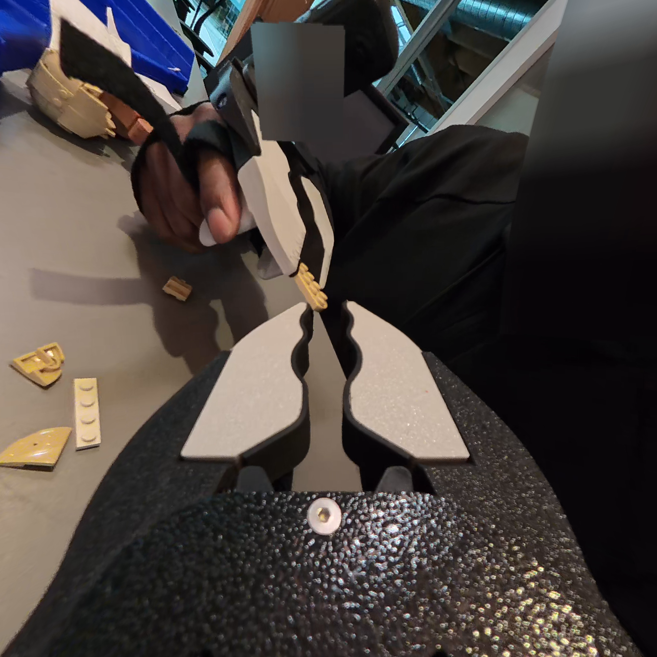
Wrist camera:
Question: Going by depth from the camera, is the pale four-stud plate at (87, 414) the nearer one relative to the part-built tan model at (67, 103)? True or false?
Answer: True

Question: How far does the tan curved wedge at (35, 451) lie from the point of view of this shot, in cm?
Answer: 10.4 cm

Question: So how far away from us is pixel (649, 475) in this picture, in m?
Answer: 0.181 m

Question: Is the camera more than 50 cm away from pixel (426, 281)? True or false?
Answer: False

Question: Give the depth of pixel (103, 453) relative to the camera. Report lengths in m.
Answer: 0.121 m

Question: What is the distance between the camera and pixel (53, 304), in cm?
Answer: 14.3 cm

